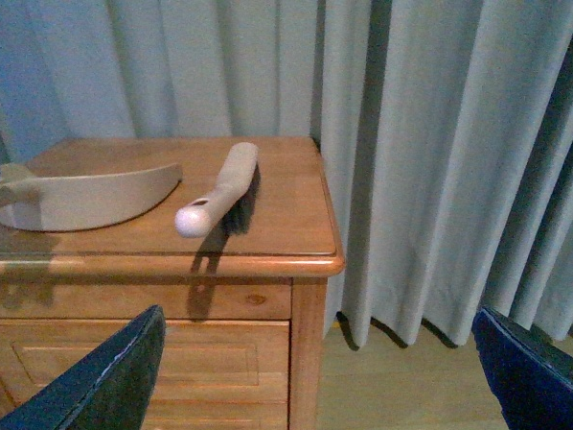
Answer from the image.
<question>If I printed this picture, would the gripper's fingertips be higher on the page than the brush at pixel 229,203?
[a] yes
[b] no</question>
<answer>b</answer>
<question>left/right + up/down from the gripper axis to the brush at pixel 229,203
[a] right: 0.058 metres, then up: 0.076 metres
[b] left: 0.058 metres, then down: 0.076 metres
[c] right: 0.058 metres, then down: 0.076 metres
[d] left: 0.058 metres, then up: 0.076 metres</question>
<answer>b</answer>
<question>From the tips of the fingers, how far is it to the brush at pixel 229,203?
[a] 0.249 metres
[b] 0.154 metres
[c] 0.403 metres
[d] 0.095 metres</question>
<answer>a</answer>
